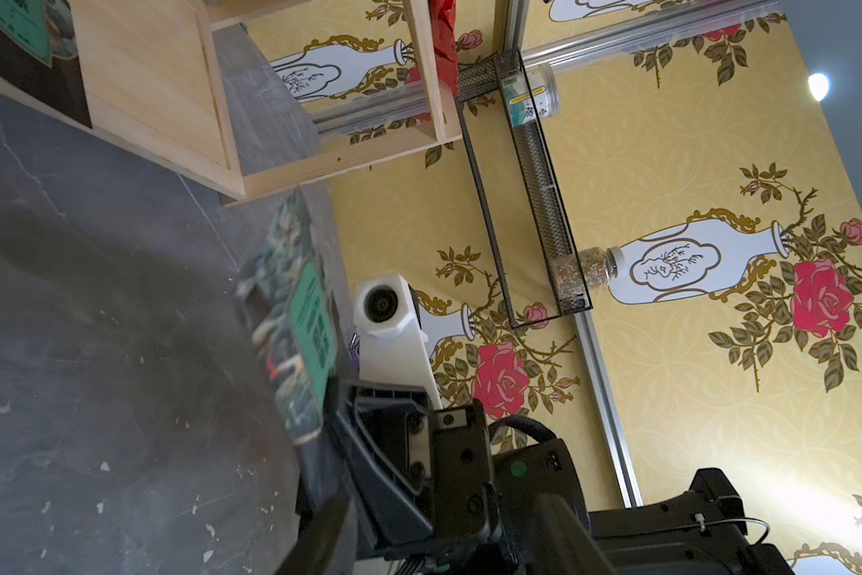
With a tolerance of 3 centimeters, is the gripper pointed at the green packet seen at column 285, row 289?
no
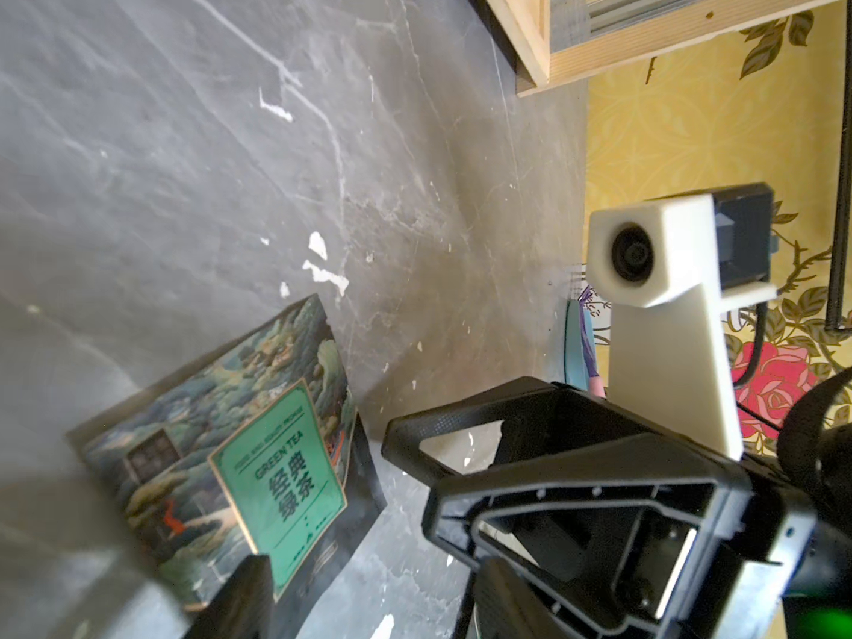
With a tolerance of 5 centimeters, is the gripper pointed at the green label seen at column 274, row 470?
yes
